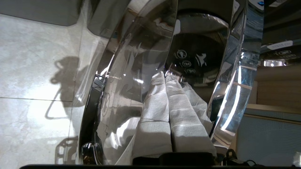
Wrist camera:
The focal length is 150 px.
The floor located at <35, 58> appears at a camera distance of 0.73 m.
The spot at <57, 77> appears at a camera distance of 0.78 m.
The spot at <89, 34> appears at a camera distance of 0.87 m.
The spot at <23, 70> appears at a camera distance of 0.71 m.
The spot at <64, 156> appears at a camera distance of 0.80 m.
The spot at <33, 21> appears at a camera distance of 0.73 m.
